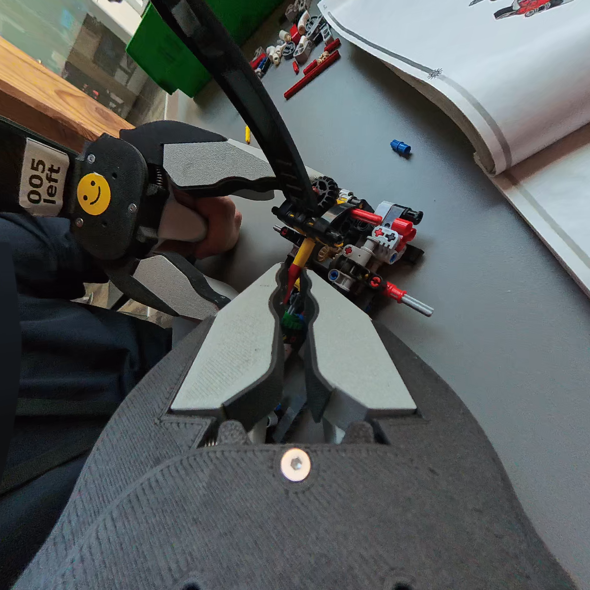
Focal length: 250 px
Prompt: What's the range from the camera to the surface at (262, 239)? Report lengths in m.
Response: I'd estimate 0.228 m.

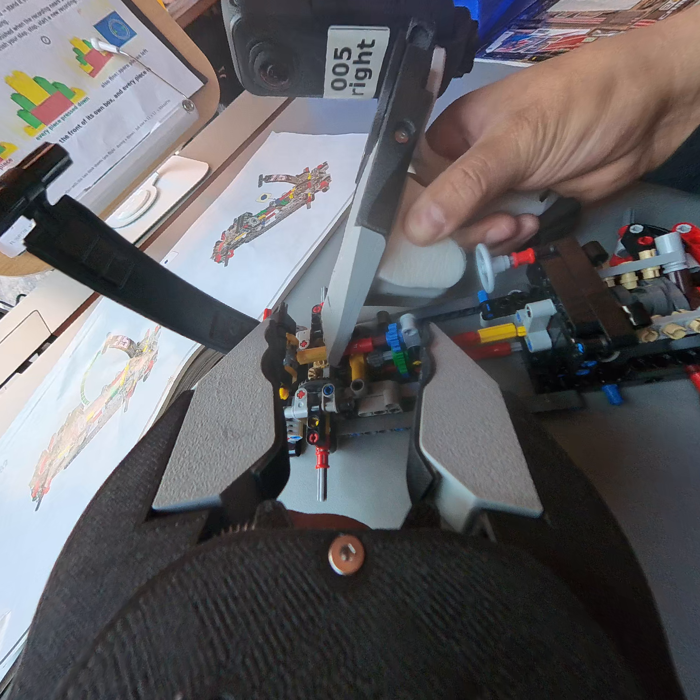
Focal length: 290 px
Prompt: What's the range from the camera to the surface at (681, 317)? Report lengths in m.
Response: I'd estimate 0.116 m.

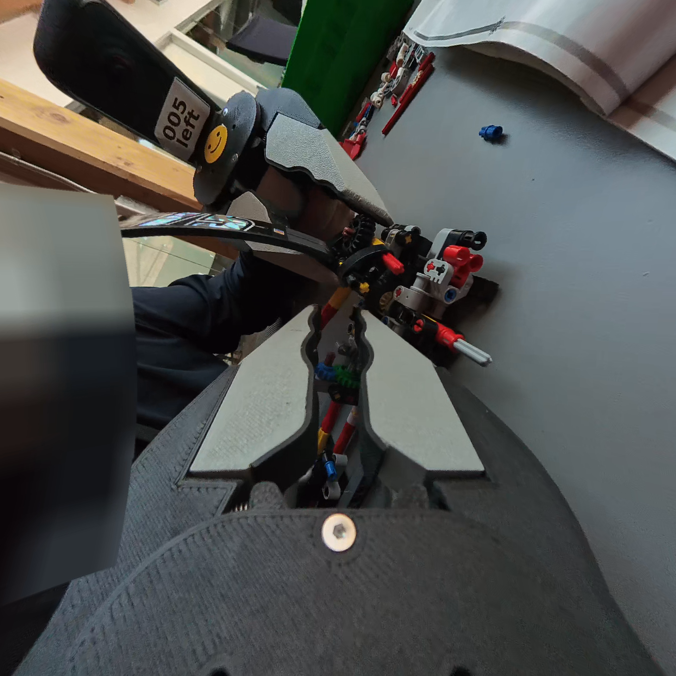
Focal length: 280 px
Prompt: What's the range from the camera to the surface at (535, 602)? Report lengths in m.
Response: I'd estimate 0.042 m.

